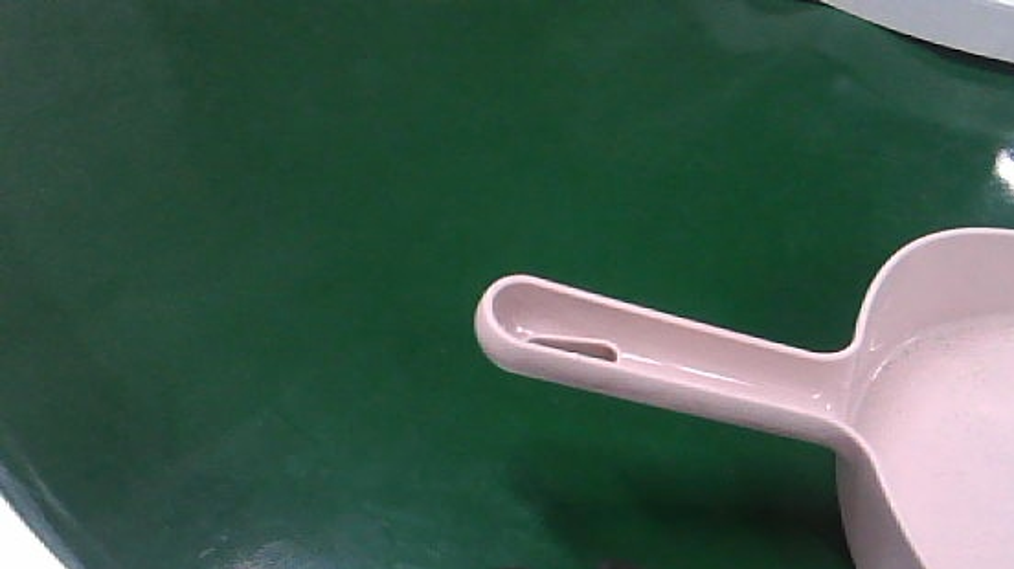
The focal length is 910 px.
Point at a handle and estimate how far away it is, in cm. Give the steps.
Position in the image: (553, 331)
Edge pixels: (478, 313), (840, 403)
Apparent size = √((840 - 478)² + (403 - 313)²) = 373 px
Actual size ≈ 11.6 cm
Distance = focal length · actual size / apparent size = 910 · 11.6 / 373 = 28.3 cm
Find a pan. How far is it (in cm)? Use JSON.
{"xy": [994, 412], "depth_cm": 36.4}
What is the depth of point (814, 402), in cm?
28.1
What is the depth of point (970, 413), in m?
0.363
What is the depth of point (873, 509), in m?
0.279
